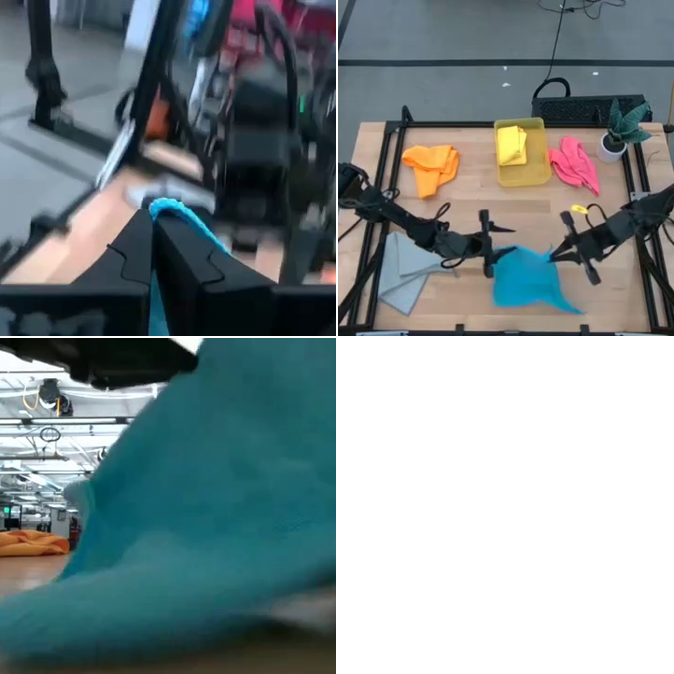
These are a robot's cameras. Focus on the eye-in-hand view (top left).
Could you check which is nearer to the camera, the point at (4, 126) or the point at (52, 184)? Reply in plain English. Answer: The point at (52, 184) is closer to the camera.
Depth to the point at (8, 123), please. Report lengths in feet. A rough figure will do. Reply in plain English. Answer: 8 ft, roughly.
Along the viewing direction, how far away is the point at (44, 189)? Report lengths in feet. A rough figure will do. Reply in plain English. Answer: Maybe 6 ft.
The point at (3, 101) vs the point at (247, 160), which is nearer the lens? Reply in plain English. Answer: It's the point at (247, 160).
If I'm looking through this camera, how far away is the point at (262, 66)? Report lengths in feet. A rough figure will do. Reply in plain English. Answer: Roughly 1 ft.
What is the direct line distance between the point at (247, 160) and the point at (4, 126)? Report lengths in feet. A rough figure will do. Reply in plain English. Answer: Roughly 8 ft.
